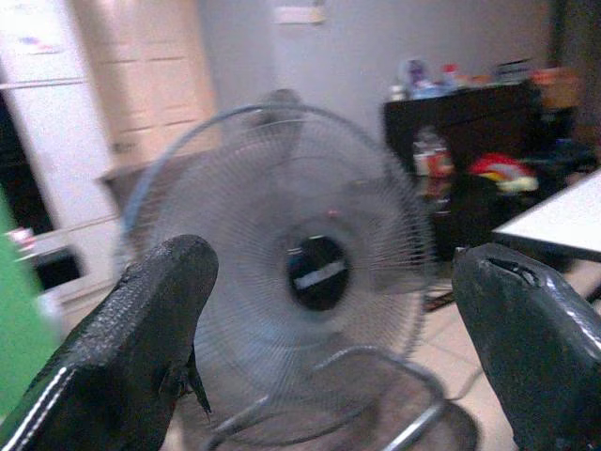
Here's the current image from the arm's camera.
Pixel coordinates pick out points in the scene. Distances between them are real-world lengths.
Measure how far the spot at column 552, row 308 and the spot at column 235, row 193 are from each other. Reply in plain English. Straight-line distance, the spot at column 552, row 308 to the spot at column 235, row 193: 39.9 cm.
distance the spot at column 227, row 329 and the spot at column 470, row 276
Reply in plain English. A string stretched from the spot at column 227, row 329 to the spot at column 470, row 276 would measure 38.7 cm.
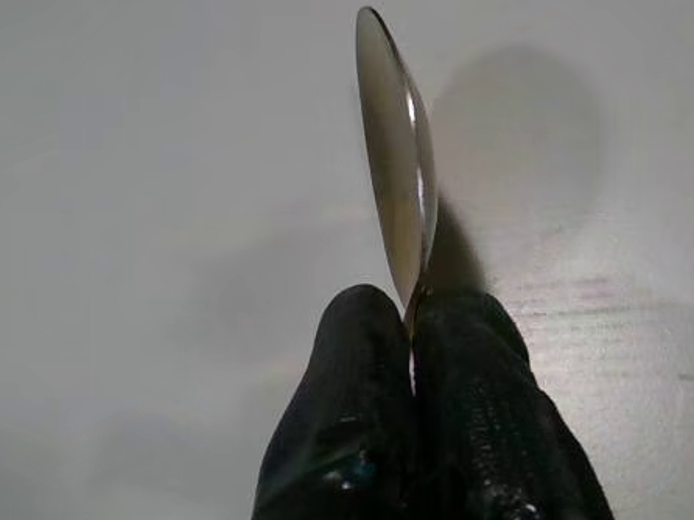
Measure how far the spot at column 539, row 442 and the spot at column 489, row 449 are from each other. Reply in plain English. Straight-line distance, the spot at column 539, row 442 to the spot at column 489, row 449: 0.5 cm.
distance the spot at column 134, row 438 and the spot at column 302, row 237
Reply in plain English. A string stretched from the spot at column 134, row 438 to the spot at column 302, row 237 would measure 6.4 cm.
